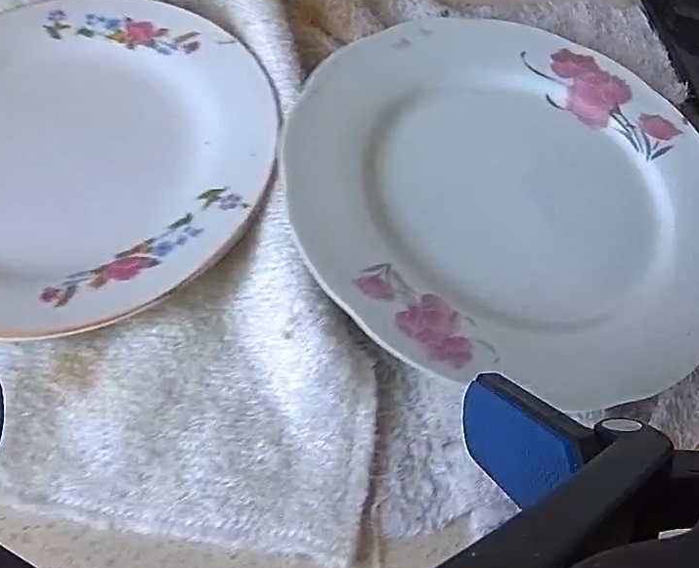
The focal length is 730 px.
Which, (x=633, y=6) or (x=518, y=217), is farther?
(x=633, y=6)

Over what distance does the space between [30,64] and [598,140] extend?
0.242 meters

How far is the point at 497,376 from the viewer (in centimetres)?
14.1

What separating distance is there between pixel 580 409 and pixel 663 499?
117 millimetres

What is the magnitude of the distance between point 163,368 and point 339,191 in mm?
82

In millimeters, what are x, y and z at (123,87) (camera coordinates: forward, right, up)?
(279, -91, 80)

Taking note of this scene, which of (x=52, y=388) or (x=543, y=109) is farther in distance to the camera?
(x=543, y=109)

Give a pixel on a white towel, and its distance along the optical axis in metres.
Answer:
[202,430], 0.210 metres

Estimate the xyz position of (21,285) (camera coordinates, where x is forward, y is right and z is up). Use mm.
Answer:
(221, -106, -2)

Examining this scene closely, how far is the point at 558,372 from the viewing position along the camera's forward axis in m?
0.214

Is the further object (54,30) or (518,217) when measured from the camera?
(54,30)

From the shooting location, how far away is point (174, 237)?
0.774ft

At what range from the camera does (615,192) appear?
0.266m

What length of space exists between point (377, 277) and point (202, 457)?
75 millimetres

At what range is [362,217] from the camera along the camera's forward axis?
0.238m

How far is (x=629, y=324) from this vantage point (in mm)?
231

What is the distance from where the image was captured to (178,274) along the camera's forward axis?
225 mm

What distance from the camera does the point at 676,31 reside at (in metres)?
0.337
